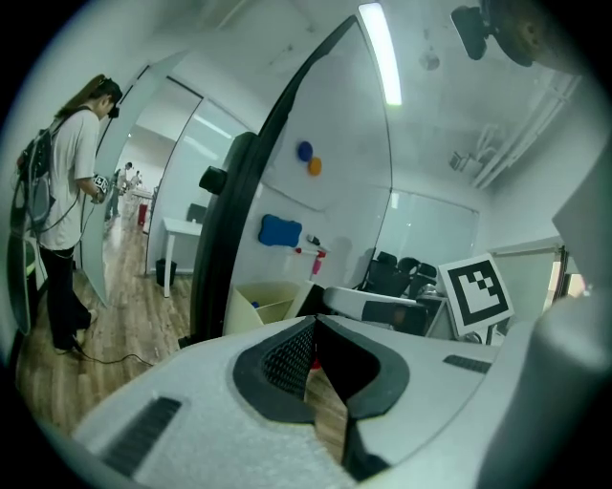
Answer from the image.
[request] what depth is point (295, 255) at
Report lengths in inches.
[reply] About 10.0 inches.
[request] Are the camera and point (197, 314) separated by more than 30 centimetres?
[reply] No.
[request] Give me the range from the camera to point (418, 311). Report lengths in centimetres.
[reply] About 10.6 centimetres.
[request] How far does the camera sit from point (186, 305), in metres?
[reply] About 1.221 metres.
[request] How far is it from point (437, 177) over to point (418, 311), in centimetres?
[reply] About 311.1 centimetres.
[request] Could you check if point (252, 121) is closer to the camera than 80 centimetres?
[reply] No.
